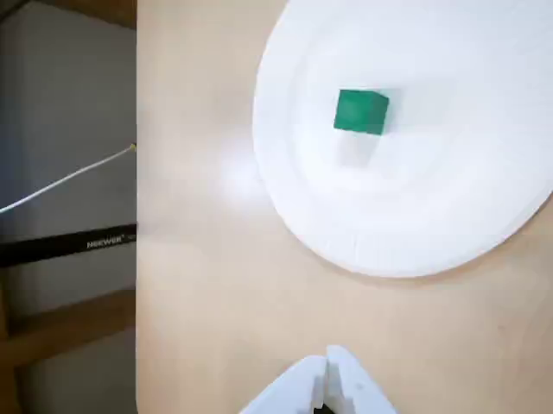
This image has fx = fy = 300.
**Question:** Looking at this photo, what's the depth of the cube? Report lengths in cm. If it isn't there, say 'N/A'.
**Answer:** 17.0 cm

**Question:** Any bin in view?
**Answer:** No

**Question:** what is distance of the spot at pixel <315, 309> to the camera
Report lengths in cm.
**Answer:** 24.1 cm

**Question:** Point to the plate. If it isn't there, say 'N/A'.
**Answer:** <432, 216>

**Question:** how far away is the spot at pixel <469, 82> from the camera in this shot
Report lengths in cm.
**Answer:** 14.8 cm

